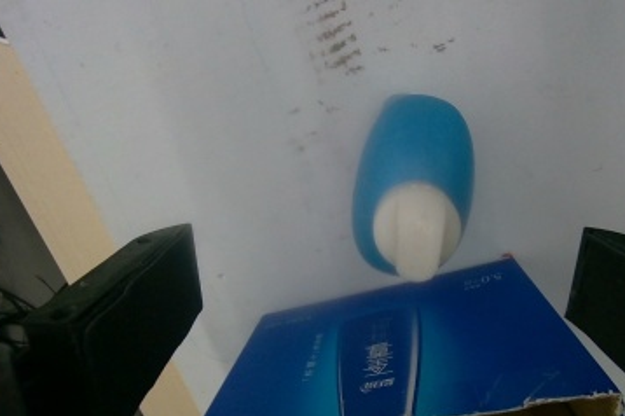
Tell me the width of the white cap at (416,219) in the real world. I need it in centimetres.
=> 3.2 centimetres
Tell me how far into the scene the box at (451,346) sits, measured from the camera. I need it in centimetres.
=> 25.0 centimetres
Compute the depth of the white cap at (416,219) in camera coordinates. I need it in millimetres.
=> 135 millimetres
